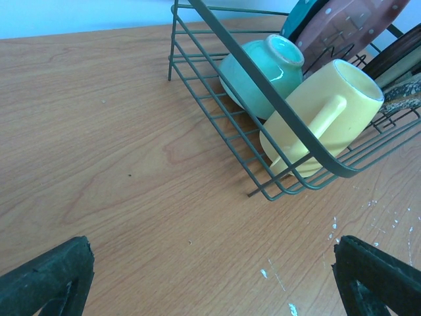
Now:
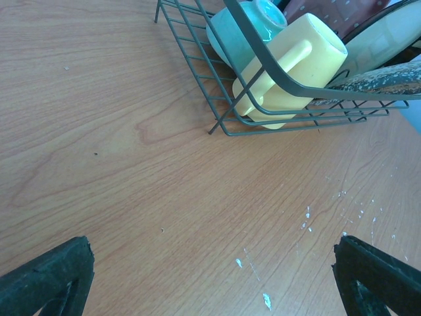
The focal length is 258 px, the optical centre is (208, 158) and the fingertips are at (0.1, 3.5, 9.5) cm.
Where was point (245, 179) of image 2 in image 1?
[268, 192]
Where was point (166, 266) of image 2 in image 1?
[194, 275]
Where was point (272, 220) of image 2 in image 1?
[296, 232]
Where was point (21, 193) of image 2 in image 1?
[70, 212]
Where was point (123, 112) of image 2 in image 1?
[152, 136]
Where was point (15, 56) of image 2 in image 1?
[63, 95]
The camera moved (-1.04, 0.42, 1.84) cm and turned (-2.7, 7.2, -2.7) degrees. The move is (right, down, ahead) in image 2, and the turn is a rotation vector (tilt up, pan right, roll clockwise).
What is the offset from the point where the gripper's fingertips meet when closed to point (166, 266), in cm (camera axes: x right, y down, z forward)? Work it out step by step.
In image 1: (194, 275)
Lens distortion: small, but the shift is too small to rely on once the turn is undone
Estimated depth: about 18.9 cm
Right of the camera = (x - centre x) * depth / focal length = (166 - 208) * 18.9 / 258 = -3.1 cm
Down from the camera = (y - centre y) * depth / focal length = (266 - 158) * 18.9 / 258 = 7.9 cm
From the fingertips = (right, down, depth) - fingertips = (-3.1, 7.9, 18.9) - (0.1, 3.5, 9.5) = (-3.2, 4.4, 9.4) cm
Between the fingers? no
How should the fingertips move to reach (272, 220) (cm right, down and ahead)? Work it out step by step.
In image 1: (296, 232)
Lens distortion: small, but the shift is too small to rely on once the turn is undone
Estimated depth: about 26.2 cm
Right of the camera = (x - centre x) * depth / focal length = (272 - 208) * 26.2 / 258 = 6.5 cm
Down from the camera = (y - centre y) * depth / focal length = (220 - 158) * 26.2 / 258 = 6.3 cm
From the fingertips = (right, down, depth) - fingertips = (6.5, 6.3, 26.2) - (0.1, 3.5, 9.5) = (6.4, 2.8, 16.7) cm
Between the fingers? no
